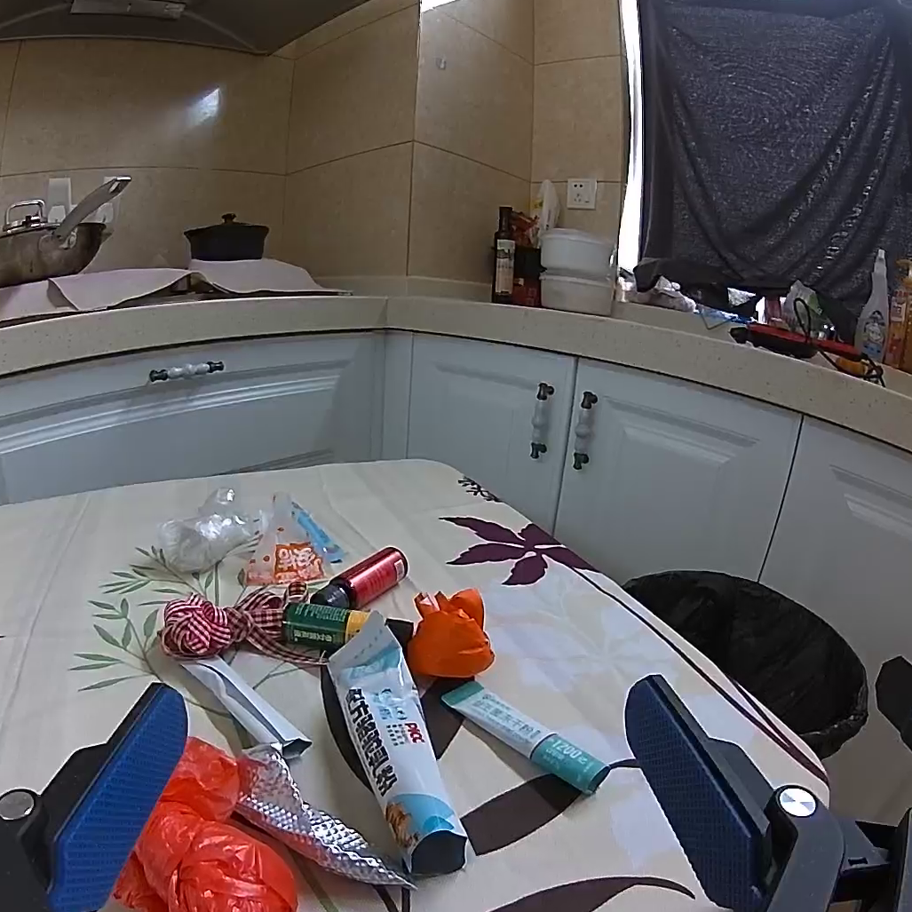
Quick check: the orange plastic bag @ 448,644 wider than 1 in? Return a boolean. true
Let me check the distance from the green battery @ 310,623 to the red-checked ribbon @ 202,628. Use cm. Somewhere around 5.8 cm.
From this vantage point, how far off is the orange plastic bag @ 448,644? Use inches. Roughly 10.1 in from the viewpoint.
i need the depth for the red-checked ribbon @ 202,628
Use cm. 26.0 cm from the camera.
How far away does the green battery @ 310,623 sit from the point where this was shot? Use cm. Maybe 28.5 cm.
